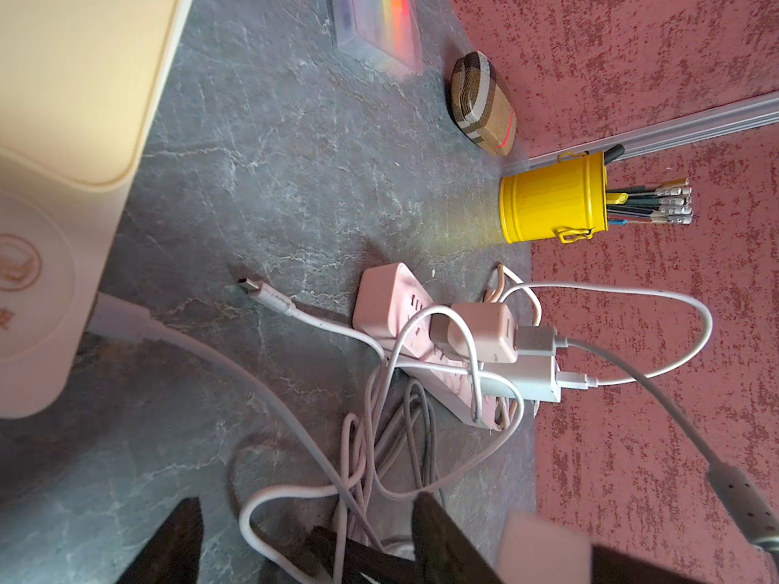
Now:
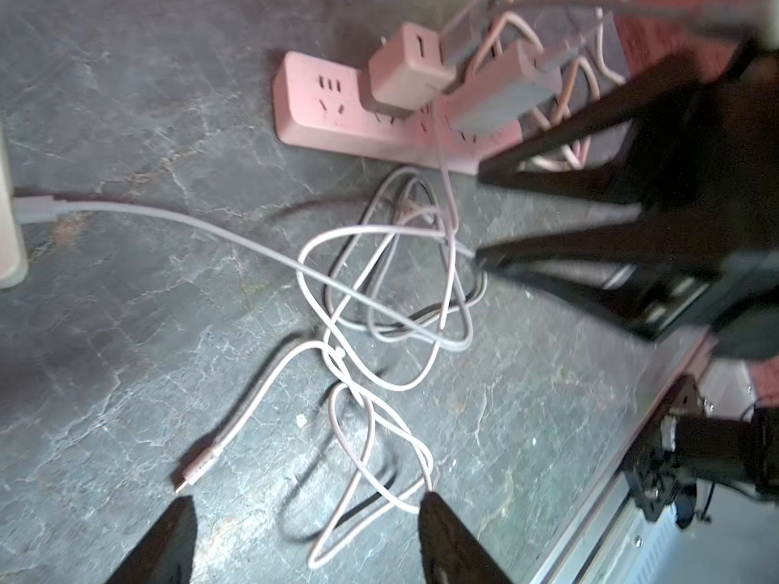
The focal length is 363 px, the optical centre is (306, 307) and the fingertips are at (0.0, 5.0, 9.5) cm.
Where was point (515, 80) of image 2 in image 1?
[541, 378]
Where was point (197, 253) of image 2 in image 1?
[245, 425]
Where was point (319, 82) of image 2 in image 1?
[411, 299]
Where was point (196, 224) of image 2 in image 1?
[258, 389]
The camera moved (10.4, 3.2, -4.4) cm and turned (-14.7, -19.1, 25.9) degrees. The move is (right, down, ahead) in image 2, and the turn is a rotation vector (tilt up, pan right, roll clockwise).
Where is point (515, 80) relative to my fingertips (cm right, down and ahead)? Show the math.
Same point in image 1: (541, 378)
Lens distortion: small
With the camera's turn undone = (541, 378) rotated by (14.7, 19.1, -25.9) degrees = (765, 107)
Shift in x = 765 - 515 = 250 px
Pixels from centre = 765 - 306 = 459 px
Depth = (focal length * move right - pixels from centre * move ahead) / shift = (363 * 10.4 - 459 * (-4.4)) / 250 = (3775.2 - (-2019.6)) / 250 = 5794.8 / 250 = 23.2 cm
Right of the camera ~ 13.4 cm
Down from the camera ~ -13.6 cm
Offset = (right, down, depth) - fingertips = (13.4, -13.6, 23.2) - (0.0, 5.0, 9.5) = (13.4, -18.6, 13.7) cm
Between the fingers? no
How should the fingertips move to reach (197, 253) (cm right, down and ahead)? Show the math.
Same point in image 1: (245, 425)
Lens distortion: small
With the camera's turn undone = (245, 425) rotated by (14.7, 19.1, -25.9) degrees = (399, 319)
Shift in x = 399 - 197 = 202 px
Pixels from centre = 399 - 306 = 93 px
Depth = (focal length * move right - pixels from centre * move ahead) / shift = (363 * 10.4 - 93 * (-4.4)) / 202 = (3775.2 - (-409.2)) / 202 = 4184.4 / 202 = 20.7 cm
Right of the camera ~ -6.2 cm
Down from the camera ~ -2.9 cm
Offset = (right, down, depth) - fingertips = (-6.2, -2.9, 20.7) - (0.0, 5.0, 9.5) = (-6.2, -7.9, 11.2) cm
Between the fingers? no
